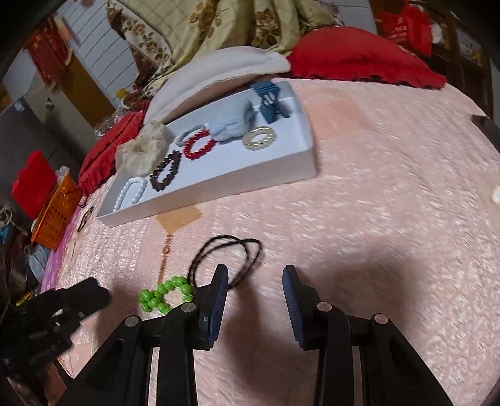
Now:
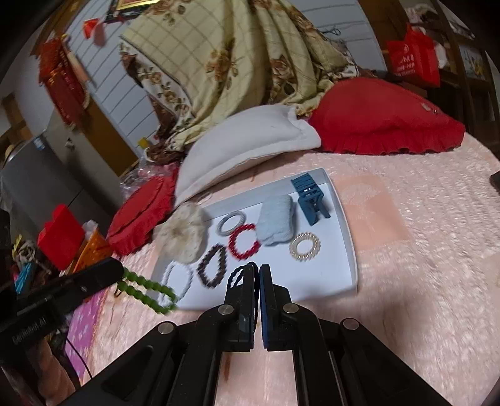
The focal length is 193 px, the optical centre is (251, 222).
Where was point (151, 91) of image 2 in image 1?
[132, 41]
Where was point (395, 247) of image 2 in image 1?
[360, 137]
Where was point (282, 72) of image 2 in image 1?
[266, 24]
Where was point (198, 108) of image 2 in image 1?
[178, 55]
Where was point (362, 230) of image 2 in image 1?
[323, 123]
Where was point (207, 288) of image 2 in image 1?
[157, 189]
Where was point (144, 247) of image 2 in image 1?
[110, 178]
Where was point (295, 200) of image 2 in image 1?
[256, 108]
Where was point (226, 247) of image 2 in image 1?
[182, 153]
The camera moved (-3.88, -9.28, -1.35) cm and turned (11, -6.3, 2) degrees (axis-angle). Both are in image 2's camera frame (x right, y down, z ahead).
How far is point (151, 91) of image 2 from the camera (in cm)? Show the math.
Match in image 1: (132, 41)
Lens distortion: too large to triangulate
Estimated depth ≈ 73.8 cm
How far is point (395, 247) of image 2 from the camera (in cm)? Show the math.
Match in image 1: (360, 137)
Lens distortion: too large to triangulate
Estimated depth ≈ 18.2 cm
